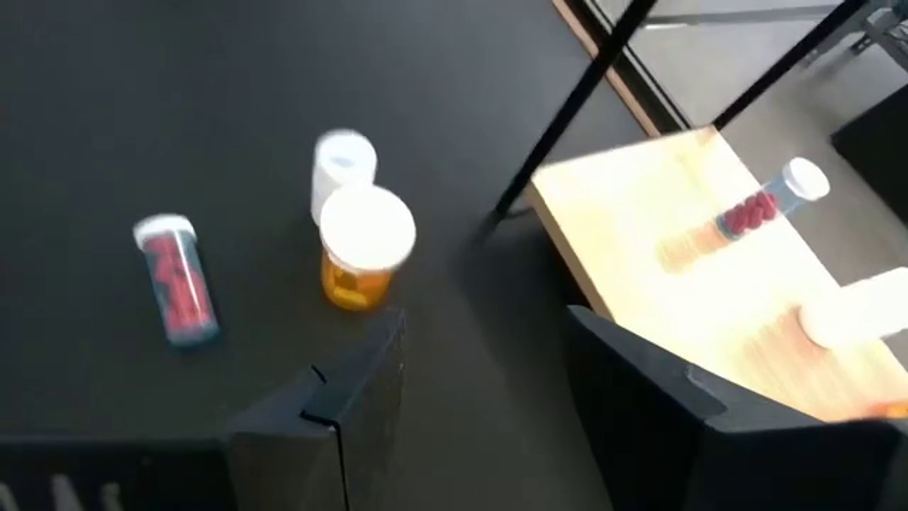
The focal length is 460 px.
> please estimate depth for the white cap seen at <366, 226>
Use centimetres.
The depth is 21.9 cm.
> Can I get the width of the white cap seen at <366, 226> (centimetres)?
The white cap seen at <366, 226>: about 4.4 cm.
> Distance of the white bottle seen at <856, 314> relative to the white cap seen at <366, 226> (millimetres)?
Around 291 mm.
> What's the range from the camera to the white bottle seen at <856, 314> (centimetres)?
Estimated at 27.2 cm.
